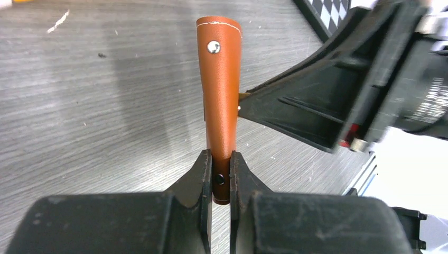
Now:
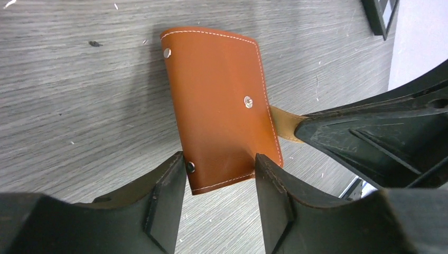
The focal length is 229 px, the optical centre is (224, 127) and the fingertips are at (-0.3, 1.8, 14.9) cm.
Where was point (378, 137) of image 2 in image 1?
[304, 100]
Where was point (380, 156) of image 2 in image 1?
[313, 118]
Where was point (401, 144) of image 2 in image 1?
[326, 103]
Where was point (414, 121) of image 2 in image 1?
[327, 79]
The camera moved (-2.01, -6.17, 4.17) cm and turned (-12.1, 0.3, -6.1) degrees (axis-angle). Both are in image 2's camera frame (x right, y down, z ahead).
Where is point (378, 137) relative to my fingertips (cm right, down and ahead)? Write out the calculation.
Same point in image 1: (304, 100)
Lens distortion: small
Corrected for the turn = (304, 100) rotated by (12.1, -0.3, 6.1) degrees = (311, 58)
Shift in y = 58 - 137 = -79 px
Pixels from centre = 58 - 127 = -69 px
Depth = (focal length * move down - pixels from centre * move ahead) / shift = (229 * (-6.17) - (-69) * 4.17) / (-79) = (-1412.93 - (-287.73)) / (-79) = -1125.2 / (-79) = 14.2 cm
Right of the camera ~ 9.7 cm
Down from the camera ~ 0.6 cm
From the fingertips = (right, down, depth) - fingertips = (9.7, 0.6, 14.2) - (-0.3, 1.8, 14.9) = (10.0, -1.2, -0.7) cm
Between the fingers? no
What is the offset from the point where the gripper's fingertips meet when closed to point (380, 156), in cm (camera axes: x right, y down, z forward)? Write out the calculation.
Same point in image 1: (313, 118)
Lens distortion: small
Corrected for the turn = (313, 118) rotated by (12.1, -0.3, 6.1) degrees = (317, 78)
Shift in y = 78 - 156 = -78 px
Pixels from centre = 78 - 127 = -49 px
Depth = (focal length * move down - pixels from centre * move ahead) / shift = (229 * (-6.17) - (-49) * 4.17) / (-78) = (-1412.93 - (-204.33)) / (-78) = -1208.6 / (-78) = 15.5 cm
Right of the camera = (x - centre x) * depth / focal length = (380 - 224) * 15.5 / 229 = 10.6 cm
Down from the camera = (y - centre y) * depth / focal length = (156 - 127) * 15.5 / 229 = 2.0 cm
From the fingertips = (right, down, depth) - fingertips = (10.6, 2.0, 15.5) - (-0.3, 1.8, 14.9) = (10.9, 0.2, 0.6) cm
Between the fingers? no
